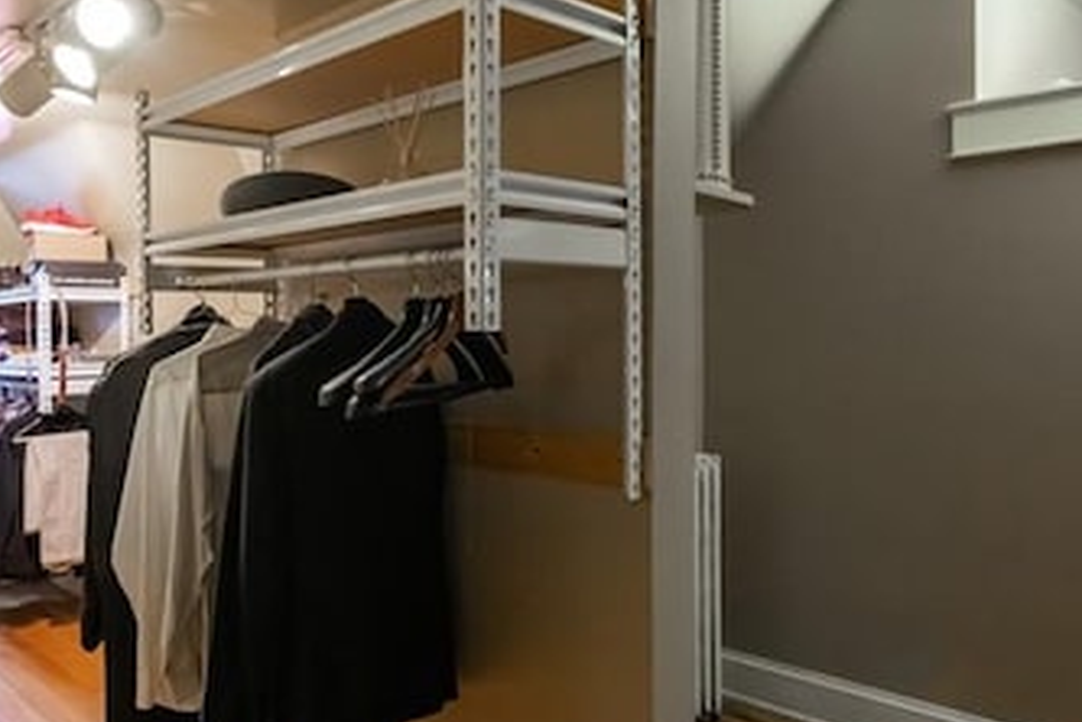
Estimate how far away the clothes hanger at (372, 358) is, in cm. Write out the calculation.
Opposite edges: (426, 299), (322, 407)
Real size ≈ 27.0 cm
Size in pixels = √((426 − 322)² + (407 − 299)²) = 150 px
Focal length ≈ 960 px
Depth = focal length × real size ÷ size in pixels = 960 × 27.0 ÷ 150 = 172.8 cm
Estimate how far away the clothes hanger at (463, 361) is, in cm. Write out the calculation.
Opposite edges: (385, 402), (515, 375)
Real size ≈ 24.6 cm
Size in pixels = √((515 − 385)² + (402 − 375)²) = 133 px
Depth = focal length × real size ÷ size in pixels = 960 × 24.6 ÷ 133 = 177.6 cm
